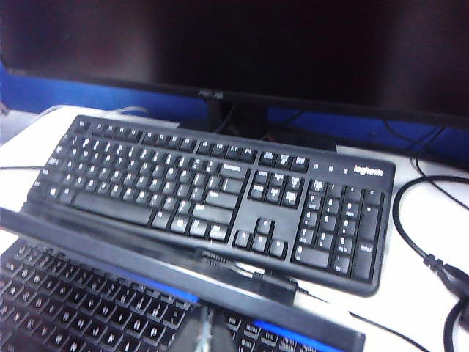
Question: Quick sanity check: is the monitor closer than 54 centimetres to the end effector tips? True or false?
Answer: True.

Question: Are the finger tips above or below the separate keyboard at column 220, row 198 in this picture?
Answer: Below.

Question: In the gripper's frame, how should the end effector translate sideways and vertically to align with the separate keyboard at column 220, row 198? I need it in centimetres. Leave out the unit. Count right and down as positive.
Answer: -1.7, 14.2

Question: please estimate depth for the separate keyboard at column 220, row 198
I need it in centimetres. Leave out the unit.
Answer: 38.4

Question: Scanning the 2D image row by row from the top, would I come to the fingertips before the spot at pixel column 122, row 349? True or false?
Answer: True.

